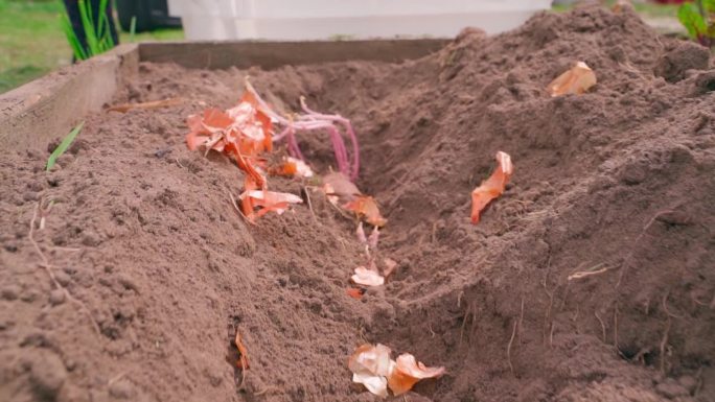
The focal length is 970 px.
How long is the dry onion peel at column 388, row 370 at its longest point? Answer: 8.4 cm
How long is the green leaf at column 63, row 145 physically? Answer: 6.2 cm
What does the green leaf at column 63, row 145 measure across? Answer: 0.8 cm
